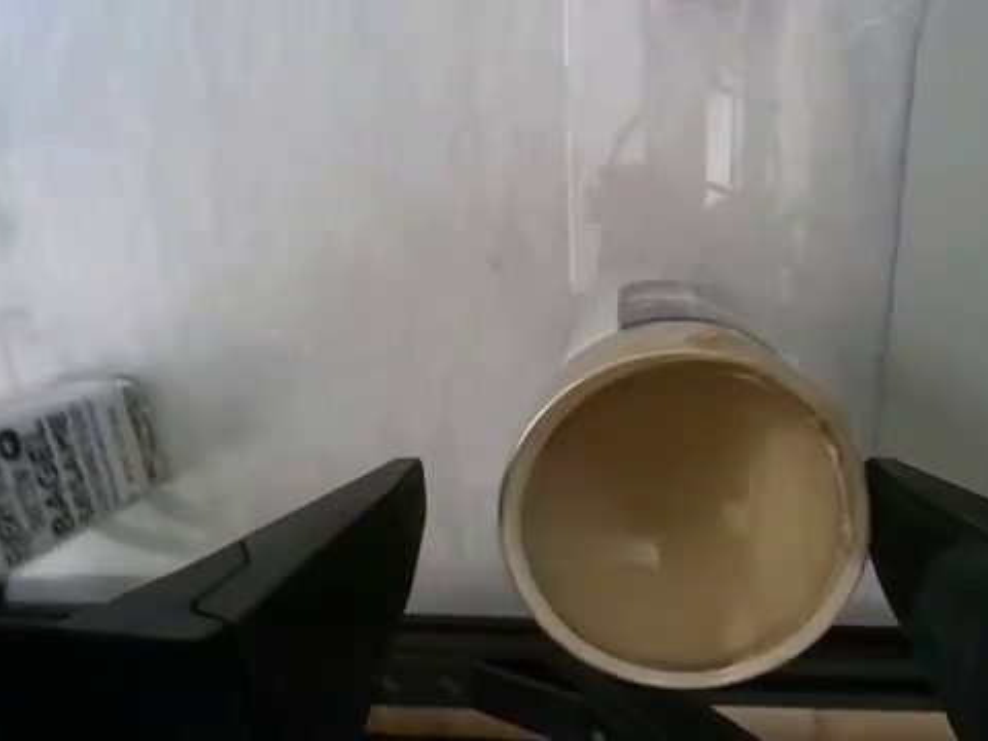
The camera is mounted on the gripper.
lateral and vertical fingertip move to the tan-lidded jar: 0.6 centimeters right, 0.6 centimeters down
